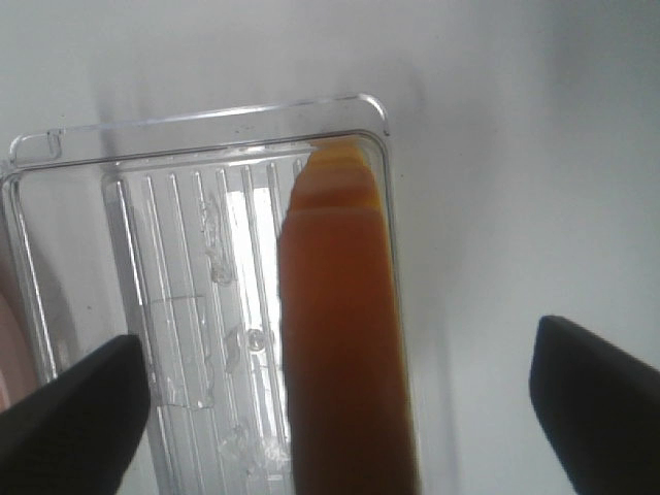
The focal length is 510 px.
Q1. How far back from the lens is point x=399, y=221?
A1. 21.2 cm

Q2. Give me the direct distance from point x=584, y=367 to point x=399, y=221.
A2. 12.0 cm

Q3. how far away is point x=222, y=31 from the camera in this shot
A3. 20.7 cm

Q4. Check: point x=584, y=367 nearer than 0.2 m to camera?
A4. Yes

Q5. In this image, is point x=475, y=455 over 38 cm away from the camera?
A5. No

